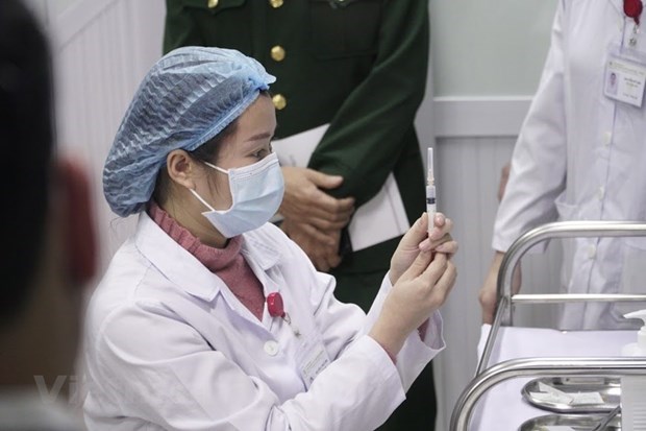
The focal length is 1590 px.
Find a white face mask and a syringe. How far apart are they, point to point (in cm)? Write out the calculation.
White face mask: at (248, 197), depth ≈ 194.9 cm
Syringe: at (430, 193), depth ≈ 191.5 cm
Offset across the image ≈ 22.1 cm
Depth offset = 194.9 - 191.5 = 3.4 cm
Total distance = √(offset across the image² + depth offset²) = √(22.1² + 3.4²) = 22.4 cm
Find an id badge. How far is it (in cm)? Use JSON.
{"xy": [312, 358], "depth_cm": 199.3}
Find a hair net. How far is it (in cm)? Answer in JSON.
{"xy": [176, 116], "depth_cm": 189.9}
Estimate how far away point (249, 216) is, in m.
1.973
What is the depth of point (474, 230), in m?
3.102
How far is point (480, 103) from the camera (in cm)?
303.6
